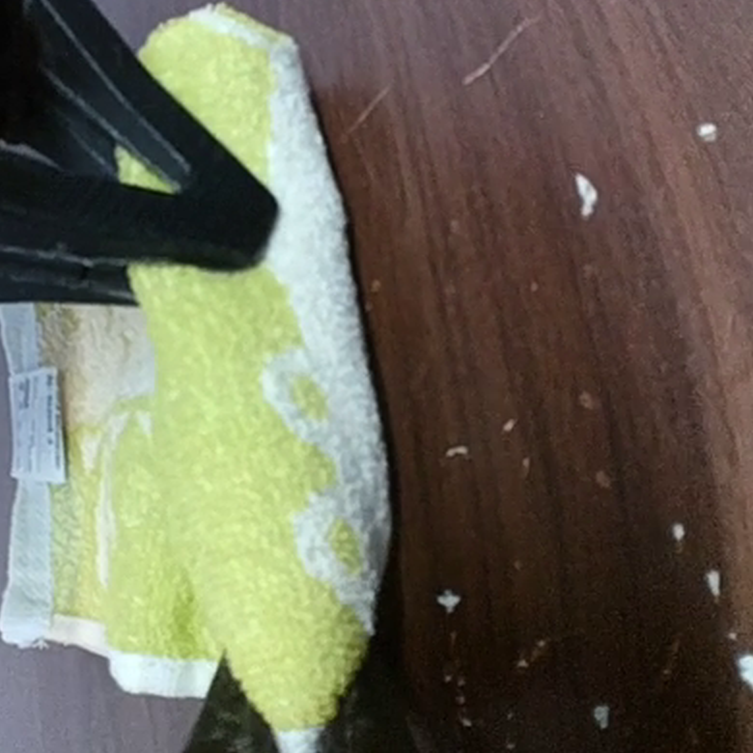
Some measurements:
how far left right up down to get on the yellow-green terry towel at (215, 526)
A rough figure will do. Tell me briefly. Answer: You'd go 0.01 m to the left and 0.03 m up.
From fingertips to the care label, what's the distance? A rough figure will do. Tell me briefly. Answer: 0.10 m.
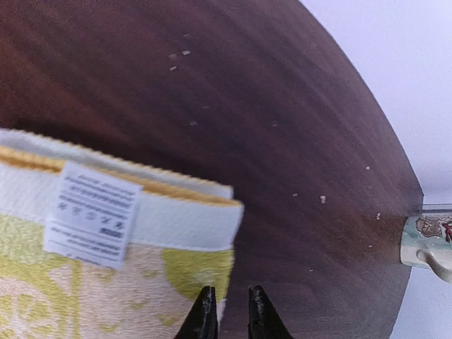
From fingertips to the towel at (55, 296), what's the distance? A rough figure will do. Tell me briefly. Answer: 0.07 m.
